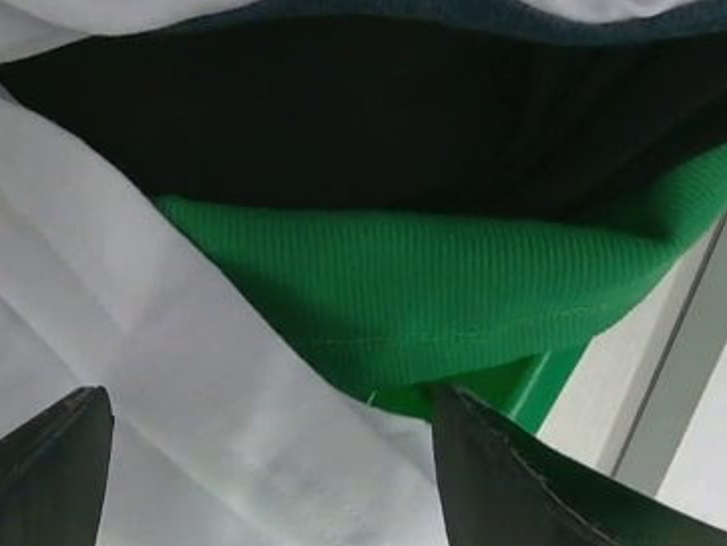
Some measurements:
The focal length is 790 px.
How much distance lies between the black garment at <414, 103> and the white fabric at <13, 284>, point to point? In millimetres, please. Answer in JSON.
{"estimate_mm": 86}
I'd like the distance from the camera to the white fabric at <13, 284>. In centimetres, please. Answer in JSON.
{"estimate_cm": 14.8}
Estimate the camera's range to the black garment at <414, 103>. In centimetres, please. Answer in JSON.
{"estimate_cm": 15.4}
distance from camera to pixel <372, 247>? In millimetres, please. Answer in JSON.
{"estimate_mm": 157}
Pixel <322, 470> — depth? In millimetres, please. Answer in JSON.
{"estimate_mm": 155}
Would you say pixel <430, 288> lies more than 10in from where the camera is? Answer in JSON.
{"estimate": false}
